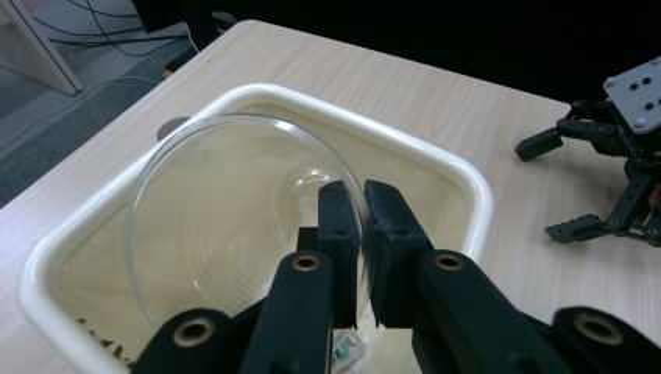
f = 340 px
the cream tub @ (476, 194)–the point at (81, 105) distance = 169.6 centimetres
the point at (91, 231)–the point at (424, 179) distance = 16.3 centimetres
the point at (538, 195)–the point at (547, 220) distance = 2.9 centimetres
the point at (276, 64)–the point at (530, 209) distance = 35.6 centimetres
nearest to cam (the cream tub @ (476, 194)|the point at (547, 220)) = The cream tub @ (476, 194)
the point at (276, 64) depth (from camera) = 46.3 centimetres
